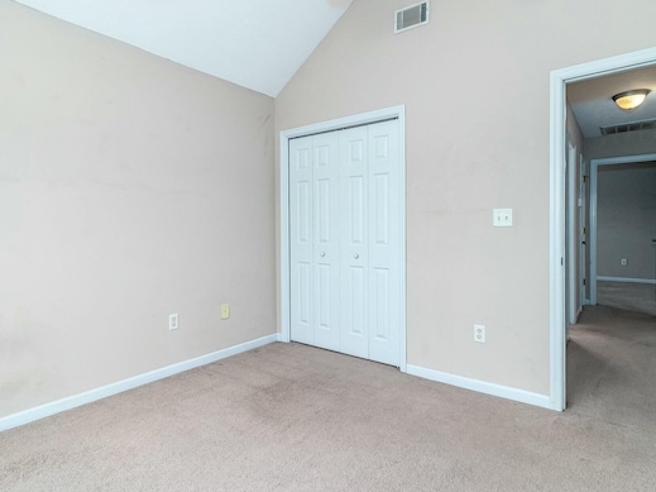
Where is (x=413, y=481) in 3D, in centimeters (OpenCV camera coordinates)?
(38, 104, 180)

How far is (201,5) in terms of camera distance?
2770 mm

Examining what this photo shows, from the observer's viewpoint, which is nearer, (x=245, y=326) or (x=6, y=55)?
(x=6, y=55)

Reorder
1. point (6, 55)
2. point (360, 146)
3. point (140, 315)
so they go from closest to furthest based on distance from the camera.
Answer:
point (6, 55) < point (140, 315) < point (360, 146)

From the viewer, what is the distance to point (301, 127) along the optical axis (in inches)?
148

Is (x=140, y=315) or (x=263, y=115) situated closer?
(x=140, y=315)

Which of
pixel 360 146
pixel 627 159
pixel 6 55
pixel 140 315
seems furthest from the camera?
pixel 627 159

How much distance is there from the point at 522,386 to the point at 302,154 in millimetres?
2611

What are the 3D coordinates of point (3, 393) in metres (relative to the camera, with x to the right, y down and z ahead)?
(-1.85, 0.84, 2.24)

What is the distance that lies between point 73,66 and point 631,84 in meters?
4.51

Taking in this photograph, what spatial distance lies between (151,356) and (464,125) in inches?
111

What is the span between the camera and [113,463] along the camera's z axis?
192 centimetres

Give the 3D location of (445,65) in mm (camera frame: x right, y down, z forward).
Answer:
(831, -1284, 2907)

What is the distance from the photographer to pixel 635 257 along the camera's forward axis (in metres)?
8.09

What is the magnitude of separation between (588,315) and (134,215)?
5.31 m

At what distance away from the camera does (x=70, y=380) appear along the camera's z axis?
252cm

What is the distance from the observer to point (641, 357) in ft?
11.6

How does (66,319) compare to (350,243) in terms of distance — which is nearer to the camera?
(66,319)

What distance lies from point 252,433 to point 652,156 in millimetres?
6282

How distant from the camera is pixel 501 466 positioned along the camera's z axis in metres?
1.93

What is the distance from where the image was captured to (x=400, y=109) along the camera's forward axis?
3125mm

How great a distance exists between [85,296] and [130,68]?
5.28ft

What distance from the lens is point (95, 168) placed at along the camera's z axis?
2.63m
